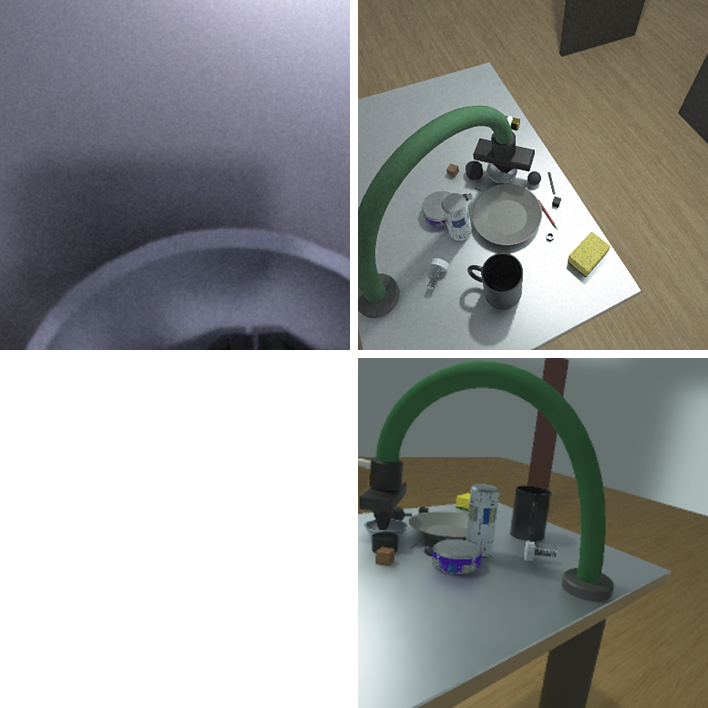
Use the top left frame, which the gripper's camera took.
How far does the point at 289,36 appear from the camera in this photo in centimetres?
10.1

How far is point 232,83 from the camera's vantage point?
0.10 m

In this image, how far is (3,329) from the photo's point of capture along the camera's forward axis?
0.408 ft

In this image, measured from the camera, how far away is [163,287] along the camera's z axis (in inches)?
4.41

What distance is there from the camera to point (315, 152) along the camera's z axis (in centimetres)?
10.7

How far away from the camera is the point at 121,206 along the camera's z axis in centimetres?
11.4

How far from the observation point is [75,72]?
107mm
